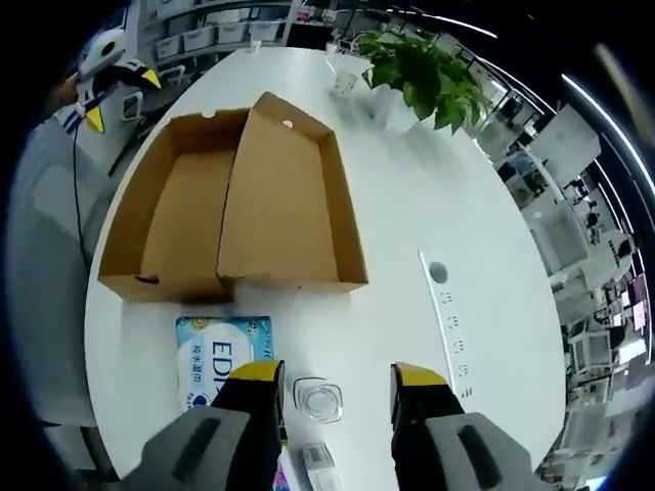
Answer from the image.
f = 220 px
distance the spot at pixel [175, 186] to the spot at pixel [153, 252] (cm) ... 12.2
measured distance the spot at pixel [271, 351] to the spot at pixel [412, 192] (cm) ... 38.4
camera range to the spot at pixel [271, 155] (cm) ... 26.1
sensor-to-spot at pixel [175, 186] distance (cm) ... 26.9
